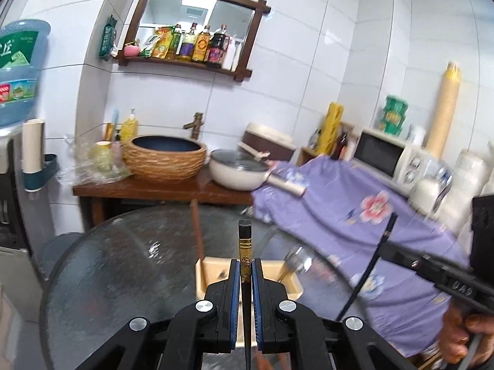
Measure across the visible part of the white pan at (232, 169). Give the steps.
Physical span ≈ 44.3 cm
Opposite edges: (209, 162), (305, 190)
Apparent span = √((305 − 209)² + (190 − 162)²) = 100 px
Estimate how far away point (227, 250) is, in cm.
58.5
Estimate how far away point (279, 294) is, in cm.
8.9
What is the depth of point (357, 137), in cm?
111.3
